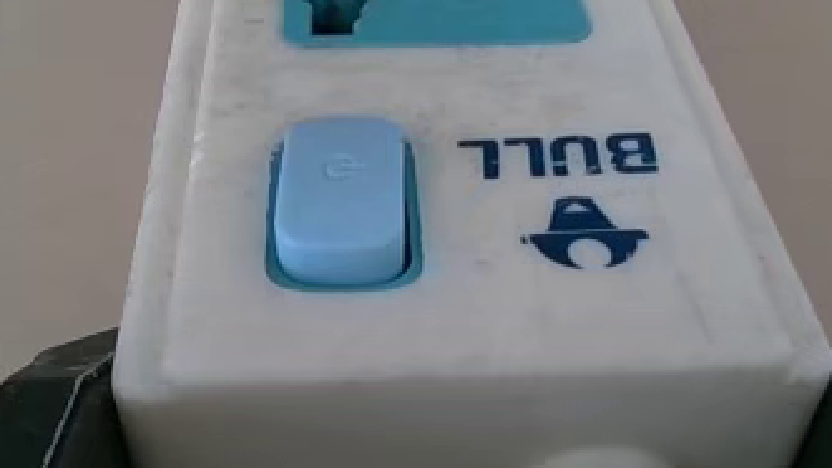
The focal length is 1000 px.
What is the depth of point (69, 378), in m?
0.074
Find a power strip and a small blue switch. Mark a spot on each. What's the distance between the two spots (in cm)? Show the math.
Power strip: pixel (466, 288), depth ≈ 8.1 cm
Small blue switch: pixel (343, 164), depth ≈ 8.5 cm
Offset in the image plane ≈ 1.5 cm
Depth offset = 8.5 - 8.1 = 0.4 cm
Total distance = √(offset in the image plane² + depth offset²) = √(1.5² + 0.4²) = 1.6 cm
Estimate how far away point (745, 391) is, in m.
0.076
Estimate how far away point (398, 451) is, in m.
0.080
